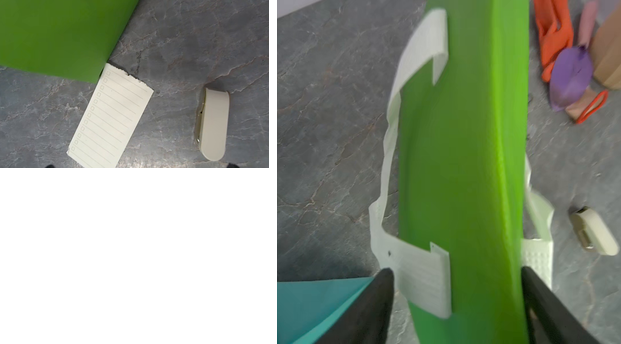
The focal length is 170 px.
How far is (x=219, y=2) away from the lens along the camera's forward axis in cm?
19.9

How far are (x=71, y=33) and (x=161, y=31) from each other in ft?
0.363

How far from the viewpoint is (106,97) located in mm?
236

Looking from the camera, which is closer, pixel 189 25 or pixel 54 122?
pixel 189 25

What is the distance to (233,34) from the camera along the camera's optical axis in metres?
0.197

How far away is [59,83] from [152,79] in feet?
0.439

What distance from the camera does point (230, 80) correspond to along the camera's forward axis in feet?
0.650

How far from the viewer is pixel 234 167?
90 mm

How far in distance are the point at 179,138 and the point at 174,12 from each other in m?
0.144

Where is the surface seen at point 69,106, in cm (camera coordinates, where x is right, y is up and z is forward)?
(-9.1, -2.9, 25.0)

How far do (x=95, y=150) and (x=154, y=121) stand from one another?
0.294ft

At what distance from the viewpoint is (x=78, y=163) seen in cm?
24.7

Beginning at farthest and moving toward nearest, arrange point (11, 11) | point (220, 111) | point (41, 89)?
point (41, 89)
point (220, 111)
point (11, 11)

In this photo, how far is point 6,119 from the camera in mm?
277

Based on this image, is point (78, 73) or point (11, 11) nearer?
point (11, 11)

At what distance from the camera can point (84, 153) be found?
0.245 metres

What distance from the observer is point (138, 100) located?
225mm

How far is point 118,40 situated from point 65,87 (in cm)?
9.8

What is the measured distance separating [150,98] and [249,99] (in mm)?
112

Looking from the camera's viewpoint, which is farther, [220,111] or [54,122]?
[54,122]

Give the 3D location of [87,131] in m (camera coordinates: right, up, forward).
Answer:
(-0.063, -0.060, 0.243)

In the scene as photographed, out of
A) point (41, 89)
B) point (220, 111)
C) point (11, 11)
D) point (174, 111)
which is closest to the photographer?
point (11, 11)

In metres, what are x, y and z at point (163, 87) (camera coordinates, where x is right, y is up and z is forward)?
(0.036, -0.003, 0.217)
